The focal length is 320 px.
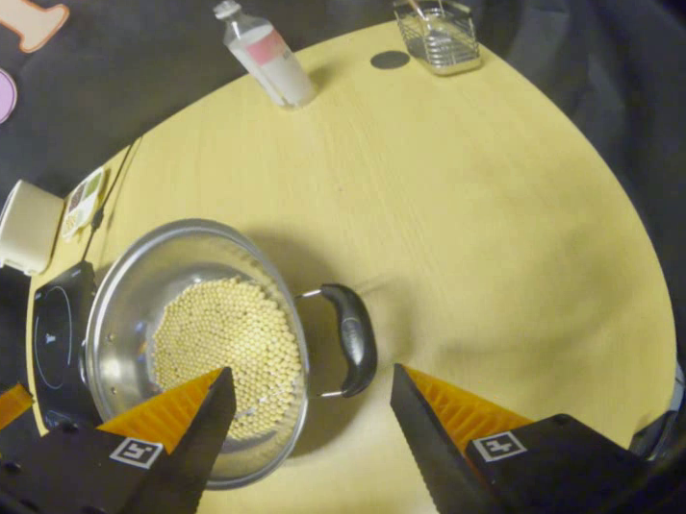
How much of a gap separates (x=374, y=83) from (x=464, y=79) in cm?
11.4

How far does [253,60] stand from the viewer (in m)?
0.268

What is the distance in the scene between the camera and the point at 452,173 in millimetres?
259

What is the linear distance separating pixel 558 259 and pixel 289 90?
35.7cm

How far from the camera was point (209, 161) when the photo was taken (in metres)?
0.379

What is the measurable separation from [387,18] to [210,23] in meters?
0.293

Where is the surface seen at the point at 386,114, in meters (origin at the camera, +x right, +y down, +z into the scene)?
(0.052, -0.178, 0.307)

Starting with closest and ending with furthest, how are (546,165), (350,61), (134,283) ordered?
(546,165), (134,283), (350,61)

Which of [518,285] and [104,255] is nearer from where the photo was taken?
[518,285]

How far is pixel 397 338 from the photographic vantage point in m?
0.228

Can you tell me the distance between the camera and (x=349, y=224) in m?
0.276

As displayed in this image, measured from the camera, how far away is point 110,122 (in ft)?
1.399

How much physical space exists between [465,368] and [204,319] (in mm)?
246

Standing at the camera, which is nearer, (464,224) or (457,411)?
(457,411)

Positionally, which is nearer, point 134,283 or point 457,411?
point 457,411

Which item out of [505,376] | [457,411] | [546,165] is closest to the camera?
[457,411]

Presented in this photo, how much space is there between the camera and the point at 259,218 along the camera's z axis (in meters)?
0.313

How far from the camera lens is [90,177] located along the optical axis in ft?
1.655

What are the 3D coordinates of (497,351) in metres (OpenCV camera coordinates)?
(0.116, 0.079, 0.199)

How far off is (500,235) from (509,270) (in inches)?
1.29

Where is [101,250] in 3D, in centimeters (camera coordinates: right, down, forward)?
(-41.3, -0.8, 41.3)

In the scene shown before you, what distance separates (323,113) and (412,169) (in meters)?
0.150

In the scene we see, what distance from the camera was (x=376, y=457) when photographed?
0.195 m
